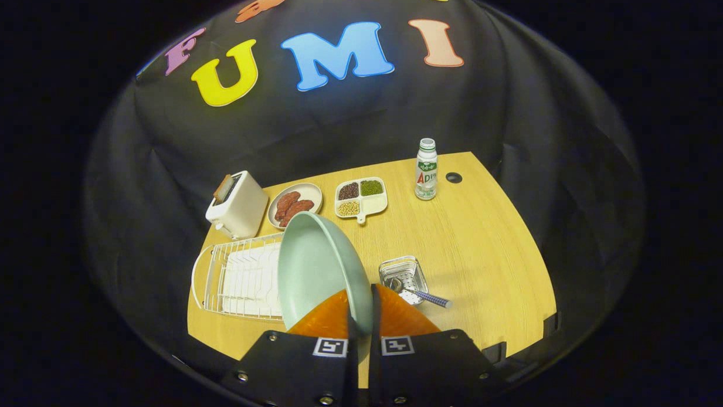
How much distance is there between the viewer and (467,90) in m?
0.534

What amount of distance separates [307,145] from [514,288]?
2.735 ft

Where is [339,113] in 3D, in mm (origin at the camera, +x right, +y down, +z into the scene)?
(-80, -374, 623)

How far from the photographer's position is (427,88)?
0.553 m

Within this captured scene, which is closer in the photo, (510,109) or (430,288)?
(430,288)

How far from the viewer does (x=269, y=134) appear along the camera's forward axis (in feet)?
2.082

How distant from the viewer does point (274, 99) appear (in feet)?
1.759

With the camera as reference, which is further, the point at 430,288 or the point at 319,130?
the point at 319,130

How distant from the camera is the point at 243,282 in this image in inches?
16.55

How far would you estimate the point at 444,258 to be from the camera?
0.387m

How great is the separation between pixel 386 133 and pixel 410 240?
489 millimetres

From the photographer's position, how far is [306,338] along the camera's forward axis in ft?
0.202

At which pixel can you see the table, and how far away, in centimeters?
(484, 239), 39.1 centimeters

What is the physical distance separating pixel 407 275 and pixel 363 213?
228 millimetres

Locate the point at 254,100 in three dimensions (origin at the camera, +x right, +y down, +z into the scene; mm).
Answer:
(-385, -431, 516)

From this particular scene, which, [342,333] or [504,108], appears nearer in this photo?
[342,333]

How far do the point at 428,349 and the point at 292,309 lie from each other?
0.217 m

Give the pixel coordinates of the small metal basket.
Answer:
[403,274]

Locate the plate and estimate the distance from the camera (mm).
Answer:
[314,266], 210 mm

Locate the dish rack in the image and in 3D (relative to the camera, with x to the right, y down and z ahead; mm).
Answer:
[234,277], at (-377, 244, 436)

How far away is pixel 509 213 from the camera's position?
1.387 ft

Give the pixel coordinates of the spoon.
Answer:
[420,294]
